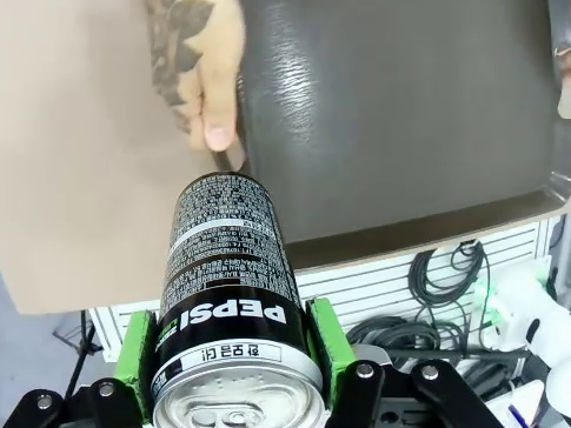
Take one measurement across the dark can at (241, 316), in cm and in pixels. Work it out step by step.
Actual span ~ 4.6 cm
Edges: (160, 316), (304, 316)
Span in pixels = 304 - 160 = 144 px
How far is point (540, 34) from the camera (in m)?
0.36
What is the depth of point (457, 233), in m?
0.40
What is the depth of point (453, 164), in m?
0.40
